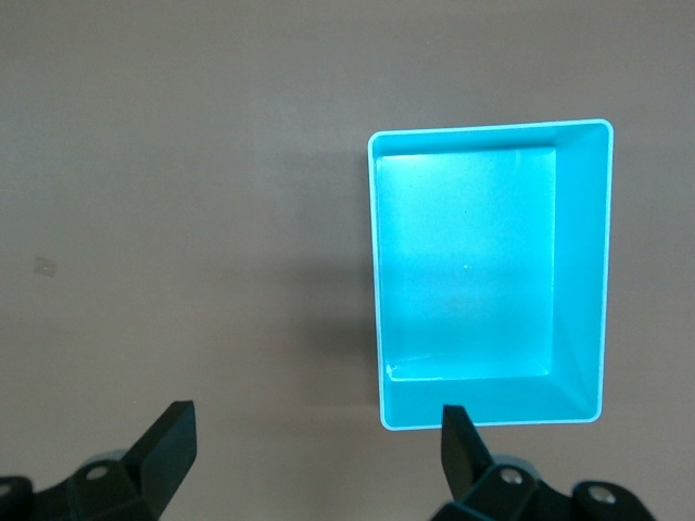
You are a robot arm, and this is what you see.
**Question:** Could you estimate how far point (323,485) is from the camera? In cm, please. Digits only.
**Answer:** 58.1

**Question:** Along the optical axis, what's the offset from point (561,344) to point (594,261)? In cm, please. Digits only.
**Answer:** -7.8

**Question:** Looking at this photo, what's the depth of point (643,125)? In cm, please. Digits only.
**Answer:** 49.9

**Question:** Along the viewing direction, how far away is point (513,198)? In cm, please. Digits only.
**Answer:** 51.6

